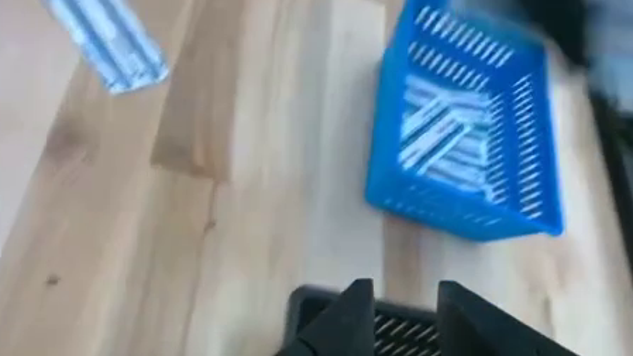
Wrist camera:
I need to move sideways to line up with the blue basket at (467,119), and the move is 6.5 centimeters right.
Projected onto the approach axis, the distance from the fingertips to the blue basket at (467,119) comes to 24.4 centimeters.
